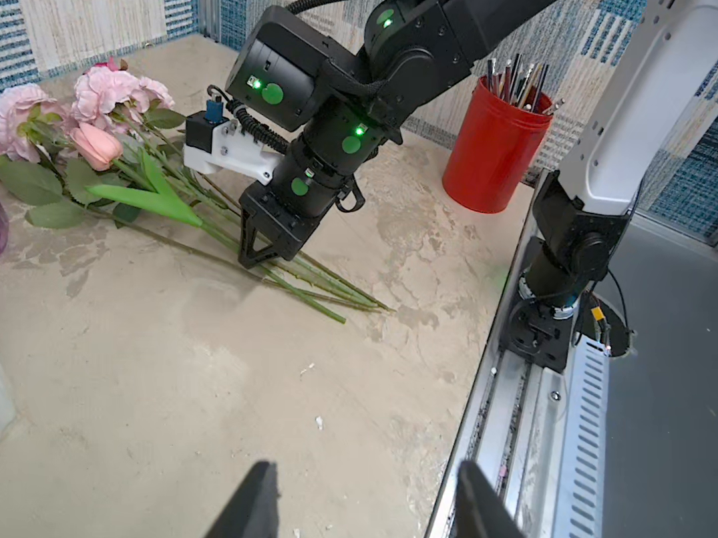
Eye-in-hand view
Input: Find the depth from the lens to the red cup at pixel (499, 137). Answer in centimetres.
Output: 58.8 centimetres
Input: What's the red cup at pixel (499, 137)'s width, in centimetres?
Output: 10.4 centimetres
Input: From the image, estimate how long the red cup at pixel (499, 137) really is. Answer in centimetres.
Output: 15.1 centimetres
